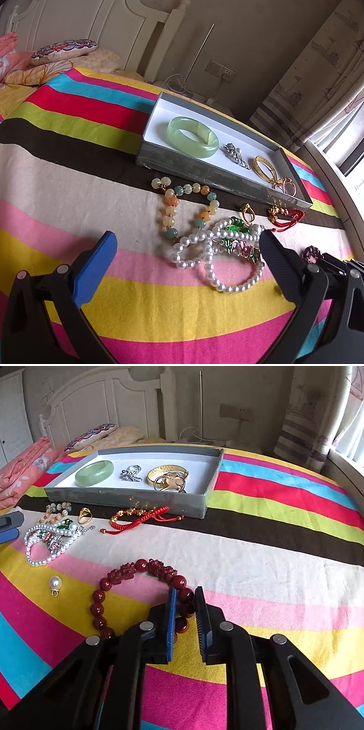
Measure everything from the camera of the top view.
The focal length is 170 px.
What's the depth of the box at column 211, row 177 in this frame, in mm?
It's 188 millimetres away.
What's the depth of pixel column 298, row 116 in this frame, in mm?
It's 681 millimetres away.
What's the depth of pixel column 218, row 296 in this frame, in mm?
It's 118 millimetres away.
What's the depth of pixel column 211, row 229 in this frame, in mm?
It's 163 millimetres away.
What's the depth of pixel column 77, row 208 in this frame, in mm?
It's 122 millimetres away.
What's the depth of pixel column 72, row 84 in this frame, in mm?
It's 248 millimetres away.
